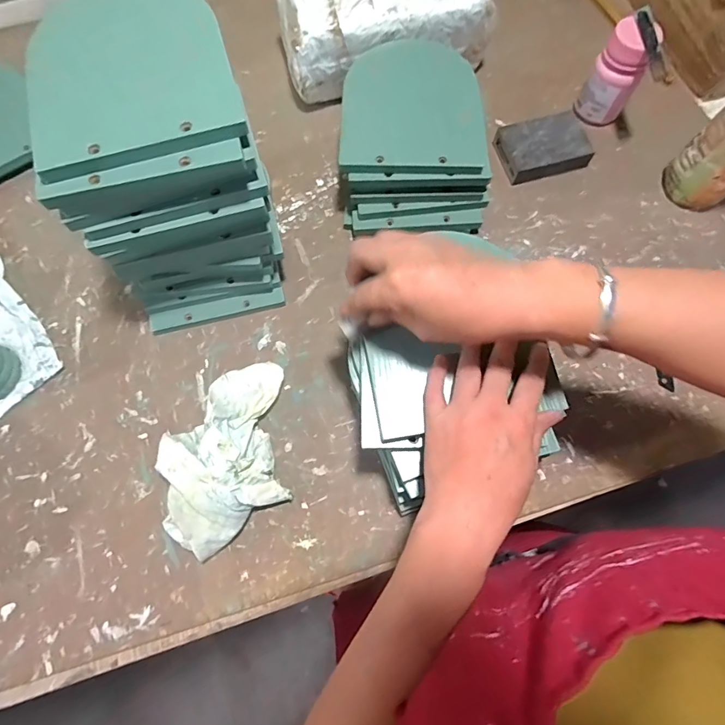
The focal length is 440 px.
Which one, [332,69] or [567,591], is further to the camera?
[332,69]

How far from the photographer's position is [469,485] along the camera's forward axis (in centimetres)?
29.6

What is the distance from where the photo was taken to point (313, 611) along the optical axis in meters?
1.201

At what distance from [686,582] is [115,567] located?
45.1cm

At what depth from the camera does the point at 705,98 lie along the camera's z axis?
61.0cm

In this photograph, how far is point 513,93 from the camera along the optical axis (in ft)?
1.993

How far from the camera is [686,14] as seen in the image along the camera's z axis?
588 millimetres

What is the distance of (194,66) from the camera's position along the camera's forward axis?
0.325 meters

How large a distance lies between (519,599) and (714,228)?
1.686 ft

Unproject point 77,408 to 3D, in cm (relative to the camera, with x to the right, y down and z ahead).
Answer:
(-30.4, 4.9, 46.7)

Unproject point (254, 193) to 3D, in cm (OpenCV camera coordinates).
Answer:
(-8.9, -13.8, 35.8)

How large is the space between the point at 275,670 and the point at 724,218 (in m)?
1.407

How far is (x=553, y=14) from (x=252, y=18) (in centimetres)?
45.2

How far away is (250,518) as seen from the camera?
0.426 meters

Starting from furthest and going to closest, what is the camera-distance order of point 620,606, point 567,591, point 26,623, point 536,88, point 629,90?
1. point 536,88
2. point 629,90
3. point 26,623
4. point 567,591
5. point 620,606

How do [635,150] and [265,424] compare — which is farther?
[635,150]

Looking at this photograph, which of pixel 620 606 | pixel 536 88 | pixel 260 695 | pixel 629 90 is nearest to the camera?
pixel 620 606

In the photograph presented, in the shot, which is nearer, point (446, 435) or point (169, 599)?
point (446, 435)

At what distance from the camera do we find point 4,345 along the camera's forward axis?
484mm

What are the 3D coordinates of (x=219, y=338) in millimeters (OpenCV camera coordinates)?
(-160, -27, 490)

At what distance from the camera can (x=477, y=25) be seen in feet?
1.760

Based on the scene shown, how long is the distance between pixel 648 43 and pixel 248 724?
164.4 cm
